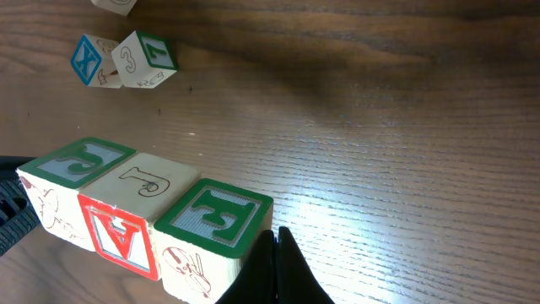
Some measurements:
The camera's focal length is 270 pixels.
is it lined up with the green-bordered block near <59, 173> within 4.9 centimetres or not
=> no
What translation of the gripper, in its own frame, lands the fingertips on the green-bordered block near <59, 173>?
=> left 7.4 centimetres, up 2.4 centimetres, forward 1.2 centimetres
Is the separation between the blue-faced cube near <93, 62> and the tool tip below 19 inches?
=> yes
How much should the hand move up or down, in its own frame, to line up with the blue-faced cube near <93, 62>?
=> up 4.6 centimetres
